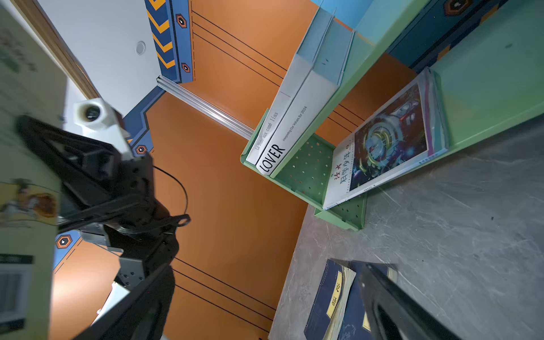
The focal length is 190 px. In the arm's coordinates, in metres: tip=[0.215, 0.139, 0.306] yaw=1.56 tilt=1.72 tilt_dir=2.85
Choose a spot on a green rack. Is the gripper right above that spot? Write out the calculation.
Green rack: at (309, 168)
Spot straight below the gripper: below the picture
Offset right in the picture ≈ 0.042 m
Offset up in the picture ≈ 0.419 m
Picture right, in the arm's axes = (cos(yaw), sin(yaw)) = (cos(1.56), sin(1.56)) = (0.011, 1.000)
Picture up, in the arm's axes = (-sin(yaw), cos(yaw)) = (-1.000, 0.011)
Move = offset right × picture right + offset up × picture up = 0.042 × (0.011, 1.000) + 0.419 × (-1.000, 0.011) = (-0.419, 0.047) m
Goal = tip + move = (0.215, 0.139) + (-0.419, 0.047) = (-0.204, 0.186) m
Length of the move = √((-0.419)² + 0.047²) = 0.422 m
Lined up (within 0.02 m)? 0.422 ≥ 0.02, so no
